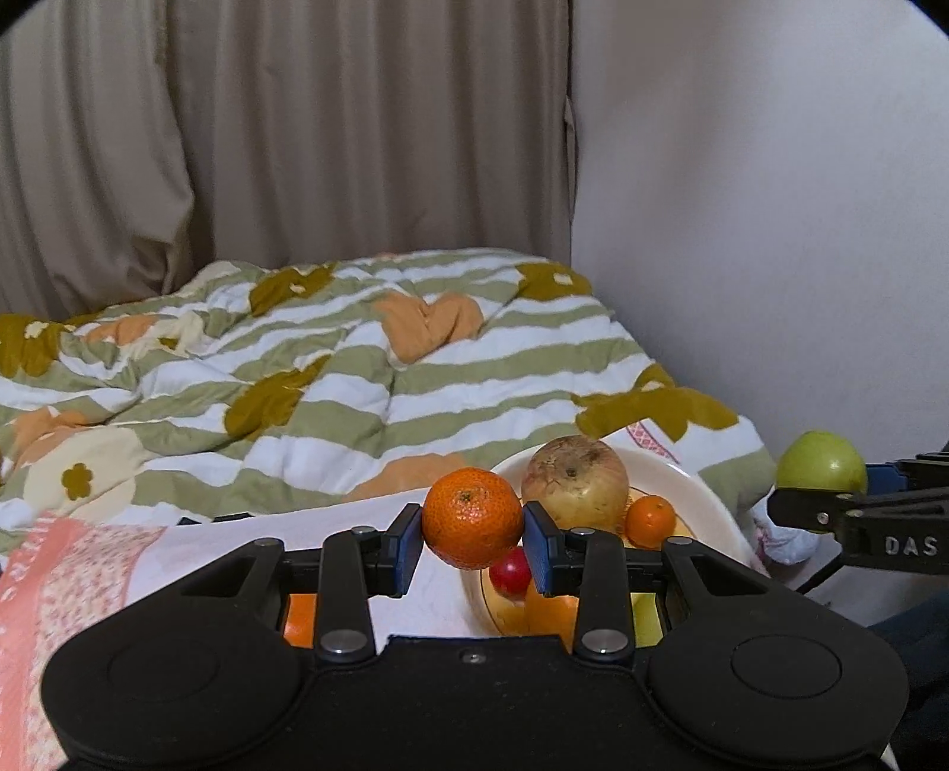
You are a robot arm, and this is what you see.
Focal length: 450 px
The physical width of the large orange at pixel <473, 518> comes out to 1.3 inches.
